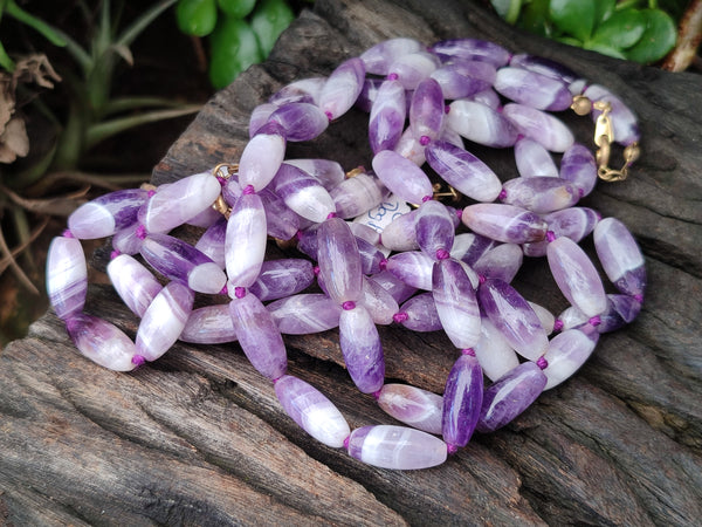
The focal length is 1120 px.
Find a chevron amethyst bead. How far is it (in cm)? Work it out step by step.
Location: (107, 213)
Edges: (69, 230), (148, 194)
Span in the image = sqrt((148 - 69)^2 + (230 - 194)^2) = 87 px
True span ≈ 2.4 cm
Depth = focal length * true span / span in the image = 1120 * 2.4 / 87 = 30.9 cm
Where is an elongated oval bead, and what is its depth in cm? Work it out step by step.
Location: (396, 447)
Edges: (349, 442), (447, 452)
Span in the image = sqrt((447 - 349)^2 + (452 - 442)^2) = 99 px
True span ≈ 2.5 cm
Depth = focal length * true span / span in the image = 1120 * 2.5 / 99 = 28.3 cm
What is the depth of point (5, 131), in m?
0.365
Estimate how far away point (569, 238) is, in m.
0.316
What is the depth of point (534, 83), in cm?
34.2
